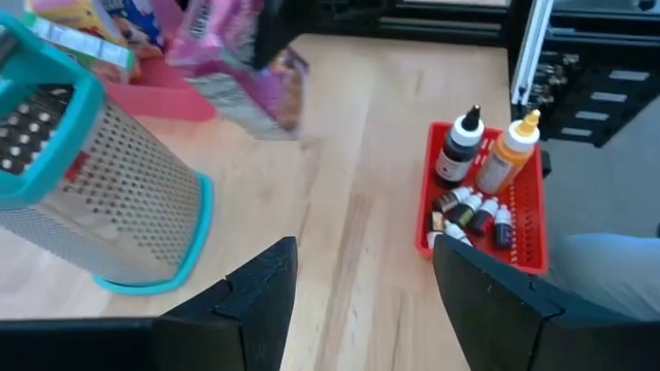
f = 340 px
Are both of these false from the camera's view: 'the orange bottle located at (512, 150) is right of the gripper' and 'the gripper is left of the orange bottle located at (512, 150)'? no
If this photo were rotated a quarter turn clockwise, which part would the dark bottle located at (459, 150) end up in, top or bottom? bottom
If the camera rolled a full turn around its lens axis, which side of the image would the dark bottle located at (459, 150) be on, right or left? right
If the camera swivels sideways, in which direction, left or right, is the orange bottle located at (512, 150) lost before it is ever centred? left
